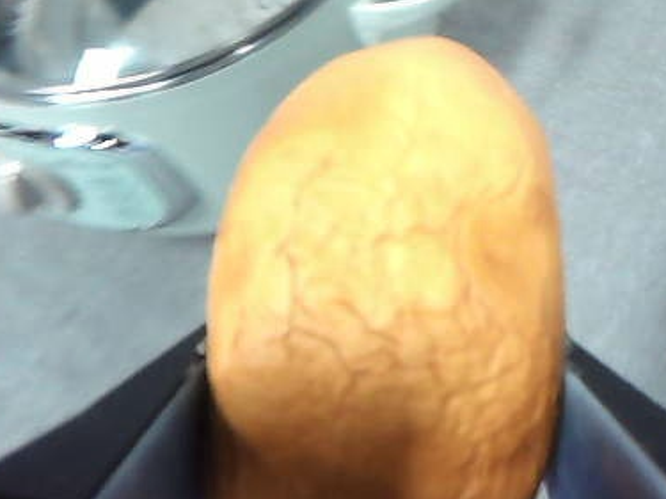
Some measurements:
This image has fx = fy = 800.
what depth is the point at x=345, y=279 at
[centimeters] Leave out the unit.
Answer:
9.2
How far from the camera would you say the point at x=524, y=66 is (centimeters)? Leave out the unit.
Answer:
41.5
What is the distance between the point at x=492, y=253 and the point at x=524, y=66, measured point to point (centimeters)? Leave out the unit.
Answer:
34.4
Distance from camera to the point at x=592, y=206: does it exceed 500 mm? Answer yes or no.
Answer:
No
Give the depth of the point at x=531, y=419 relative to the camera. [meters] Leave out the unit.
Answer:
0.098
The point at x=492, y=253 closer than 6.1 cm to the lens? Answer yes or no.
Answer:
No
